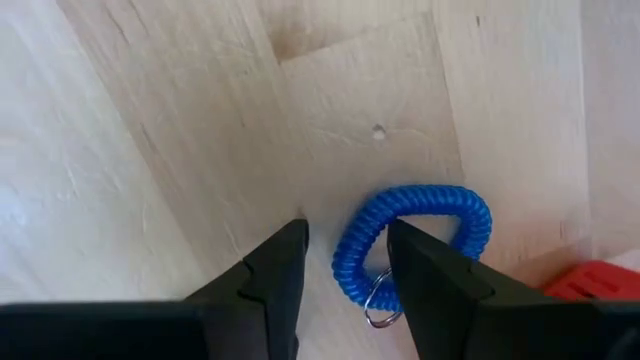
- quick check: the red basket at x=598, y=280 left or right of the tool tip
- Right
